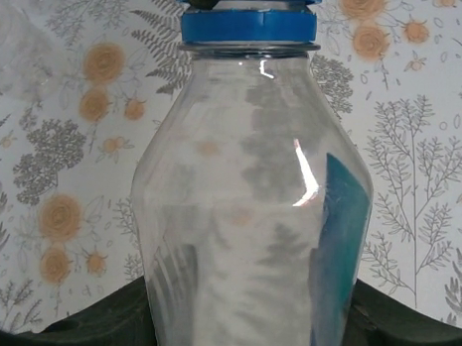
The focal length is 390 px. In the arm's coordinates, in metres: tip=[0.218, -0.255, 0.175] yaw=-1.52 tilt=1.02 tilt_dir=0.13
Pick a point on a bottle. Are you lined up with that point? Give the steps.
Bottle: at (248, 215)
Where the gripper would land if lowered straight down: (252, 253)
Error right in the image ≈ 0.011 m
Error up in the image ≈ 0.006 m
Image right, in the arm's axes = (cos(yaw), sin(yaw)) = (cos(-1.52), sin(-1.52)) = (0.051, -0.999)
Image up, in the arm's axes = (-sin(yaw), cos(yaw)) = (0.999, 0.051)
Move = error right × image right + error up × image up = 0.011 × (0.051, -0.999) + 0.006 × (0.999, 0.051) = (0.007, -0.011) m
New position = tip + move = (0.218, -0.255) + (0.007, -0.011) = (0.225, -0.266) m
Length of the move = √(0.007² + (-0.011)²) = 0.013 m
Lined up (within 0.02 m)? 0.013 < 0.02, so yes
